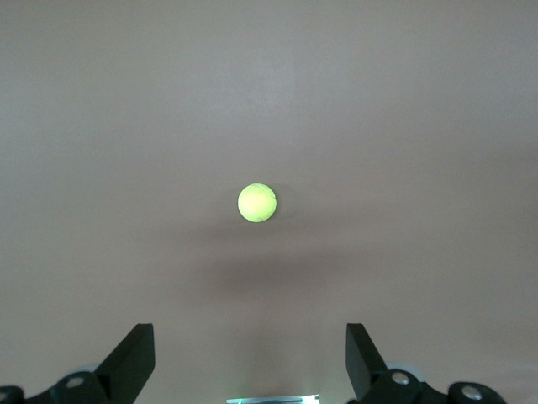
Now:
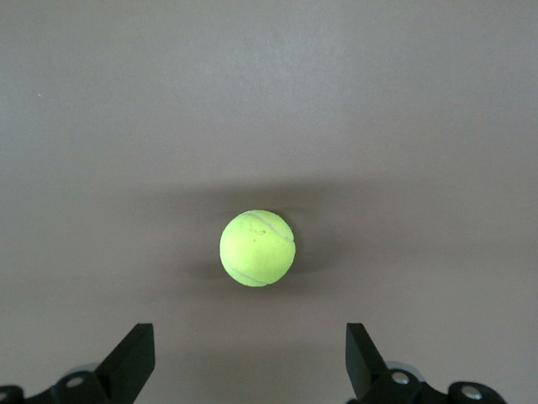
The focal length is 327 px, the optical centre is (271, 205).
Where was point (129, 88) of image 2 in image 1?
[190, 124]
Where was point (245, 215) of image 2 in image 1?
[250, 186]
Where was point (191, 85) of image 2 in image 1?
[221, 122]
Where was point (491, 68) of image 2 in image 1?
[371, 108]
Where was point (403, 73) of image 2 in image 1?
[328, 112]
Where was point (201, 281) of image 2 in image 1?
[227, 226]
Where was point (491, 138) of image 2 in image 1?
[376, 143]
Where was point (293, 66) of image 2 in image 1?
[272, 111]
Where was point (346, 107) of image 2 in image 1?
[300, 130]
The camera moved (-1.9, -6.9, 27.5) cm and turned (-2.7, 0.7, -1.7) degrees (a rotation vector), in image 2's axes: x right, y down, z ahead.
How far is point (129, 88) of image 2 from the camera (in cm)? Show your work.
Same point in image 1: (190, 124)
Lens distortion: small
With the camera's turn undone = (190, 124) rotated by (2.7, -0.7, 1.7) degrees = (187, 105)
Disparity in x = 187 - 129 = 58 px
Pixels from centre = 187 - 271 = -84 px
Depth = (focal length * move right - pixels from centre * move ahead) / disparity = (327 * (-1.9) - (-84) * 27.5) / 58 = (-621.3 - (-2310)) / 58 = 1688.7 / 58 = 29.1 cm
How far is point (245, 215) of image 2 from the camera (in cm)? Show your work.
Same point in image 1: (250, 186)
Lens distortion: small
With the camera's turn undone = (250, 186) rotated by (2.7, -0.7, 1.7) degrees = (247, 170)
Disparity in y = 170 - 215 = -45 px
Pixels from centre = 170 - 205 = -35 px
Depth = (focal length * move down - pixels from centre * move ahead) / disparity = (327 * (-6.9) - (-35) * 27.5) / (-45) = (-2256.3 - (-962.5)) / (-45) = -1293.8 / (-45) = 28.8 cm
